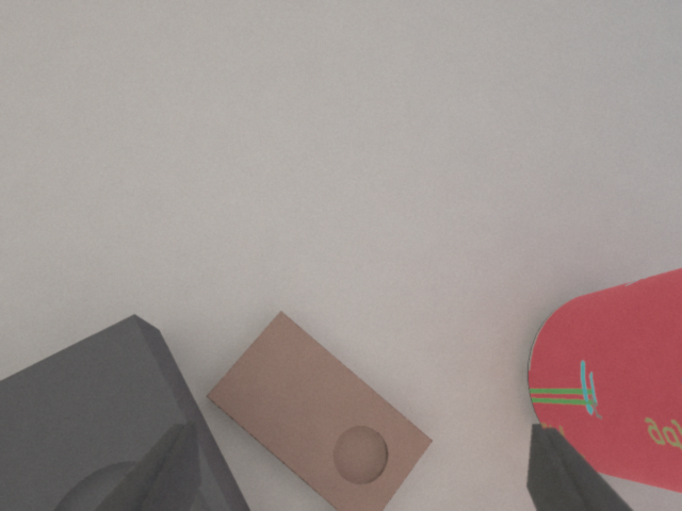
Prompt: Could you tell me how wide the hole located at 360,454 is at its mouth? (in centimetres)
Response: 2

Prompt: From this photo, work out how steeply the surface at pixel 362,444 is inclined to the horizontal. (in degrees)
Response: 0

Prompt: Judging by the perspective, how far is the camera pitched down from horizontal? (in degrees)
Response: 74

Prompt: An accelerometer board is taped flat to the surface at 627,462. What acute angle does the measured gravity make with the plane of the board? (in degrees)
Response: 0

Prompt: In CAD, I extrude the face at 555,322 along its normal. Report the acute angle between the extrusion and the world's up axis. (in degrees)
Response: 90

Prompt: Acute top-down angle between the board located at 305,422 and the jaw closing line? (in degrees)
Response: 39

